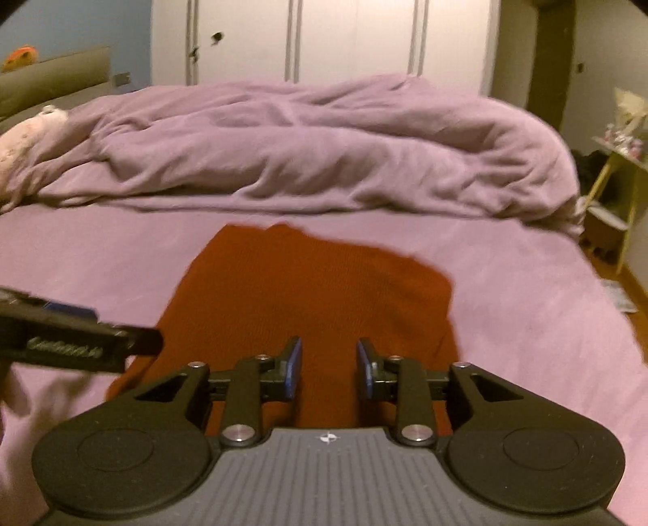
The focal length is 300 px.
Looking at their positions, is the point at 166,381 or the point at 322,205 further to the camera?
the point at 322,205

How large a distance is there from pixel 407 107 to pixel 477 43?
5.410 feet

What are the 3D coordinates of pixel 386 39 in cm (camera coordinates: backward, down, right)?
(-148.4, -150.2, 37.1)

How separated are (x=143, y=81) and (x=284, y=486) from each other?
275.1 cm

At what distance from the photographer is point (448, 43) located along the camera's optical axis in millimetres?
1397

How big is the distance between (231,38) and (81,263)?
211.0 centimetres

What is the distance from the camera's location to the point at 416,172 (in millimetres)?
450

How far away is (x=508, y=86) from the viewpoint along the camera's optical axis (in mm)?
2652

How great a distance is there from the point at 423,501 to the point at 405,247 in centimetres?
35.7

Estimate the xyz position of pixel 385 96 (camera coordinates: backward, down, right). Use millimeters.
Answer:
(-563, -381, 124)

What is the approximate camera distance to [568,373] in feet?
0.71

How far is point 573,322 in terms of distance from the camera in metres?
0.27

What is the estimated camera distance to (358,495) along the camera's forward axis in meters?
0.04

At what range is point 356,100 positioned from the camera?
0.60 m

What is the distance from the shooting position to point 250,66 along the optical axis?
1720mm

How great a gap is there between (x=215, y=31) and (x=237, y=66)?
371 mm

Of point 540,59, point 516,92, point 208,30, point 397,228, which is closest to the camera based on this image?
point 397,228

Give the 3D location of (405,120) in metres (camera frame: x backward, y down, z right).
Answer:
(-0.493, -0.282, 0.142)

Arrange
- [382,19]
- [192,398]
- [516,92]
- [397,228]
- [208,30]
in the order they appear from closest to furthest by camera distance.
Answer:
1. [192,398]
2. [397,228]
3. [382,19]
4. [208,30]
5. [516,92]

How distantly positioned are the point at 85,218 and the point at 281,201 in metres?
0.41

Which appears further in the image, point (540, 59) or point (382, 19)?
point (540, 59)

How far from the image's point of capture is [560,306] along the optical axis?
0.952 feet

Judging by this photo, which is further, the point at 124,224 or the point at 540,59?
the point at 540,59
